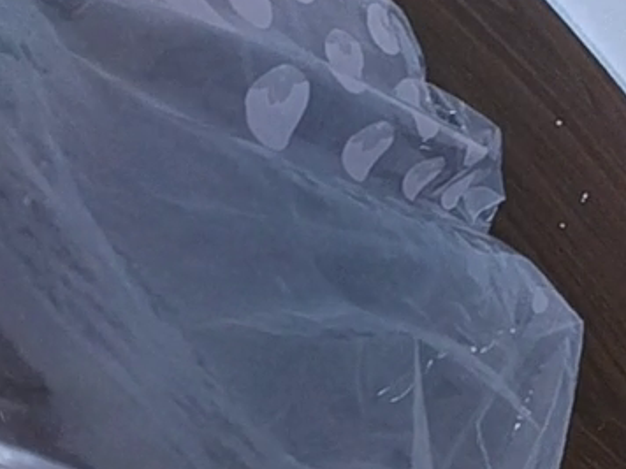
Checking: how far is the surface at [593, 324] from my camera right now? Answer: 36.7 cm
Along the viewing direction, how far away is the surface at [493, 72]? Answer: 40.1 cm
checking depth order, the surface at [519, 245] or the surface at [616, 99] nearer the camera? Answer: the surface at [519, 245]
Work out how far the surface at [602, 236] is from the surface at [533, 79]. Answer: 12.7 cm
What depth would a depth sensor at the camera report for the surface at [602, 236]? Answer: 39.3 cm
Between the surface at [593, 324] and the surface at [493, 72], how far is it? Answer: 19.0 cm
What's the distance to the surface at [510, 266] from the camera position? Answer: 35.2 cm
